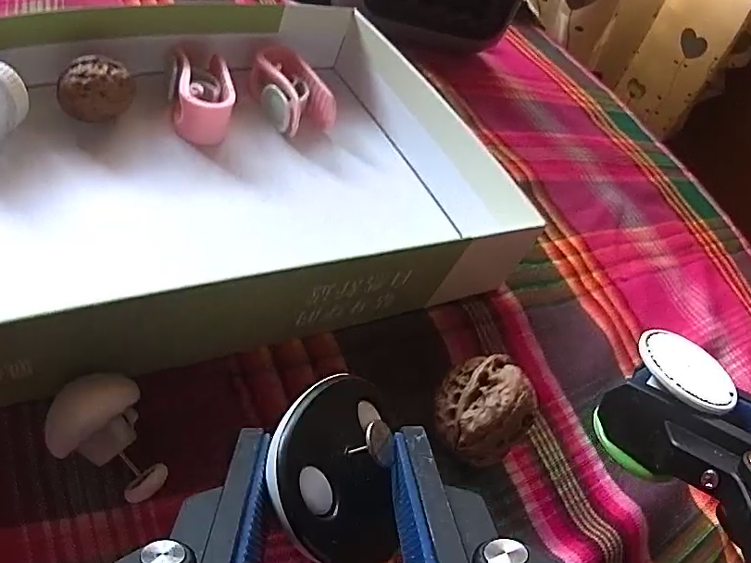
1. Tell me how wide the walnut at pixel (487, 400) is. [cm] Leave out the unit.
2.9
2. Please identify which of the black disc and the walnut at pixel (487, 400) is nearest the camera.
black disc
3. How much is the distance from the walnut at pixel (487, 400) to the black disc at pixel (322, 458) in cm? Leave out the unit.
5.7
